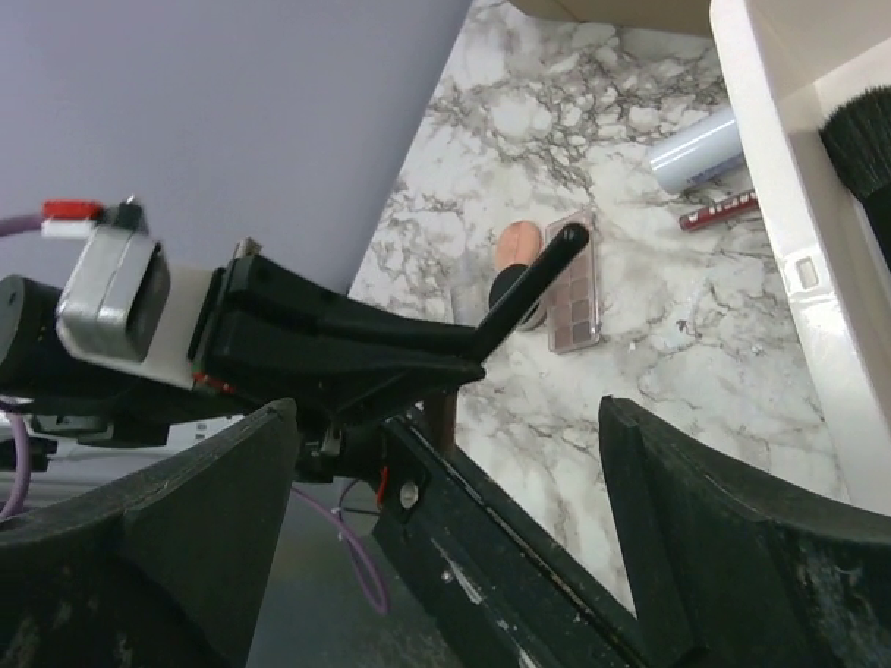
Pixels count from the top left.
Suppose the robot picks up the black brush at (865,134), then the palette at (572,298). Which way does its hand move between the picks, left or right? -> Left.
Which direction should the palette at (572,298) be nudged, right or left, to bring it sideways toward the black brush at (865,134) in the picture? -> Right.
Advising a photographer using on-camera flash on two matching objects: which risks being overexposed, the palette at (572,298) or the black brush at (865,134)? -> The black brush.
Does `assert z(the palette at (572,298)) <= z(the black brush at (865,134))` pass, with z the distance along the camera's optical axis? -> No.
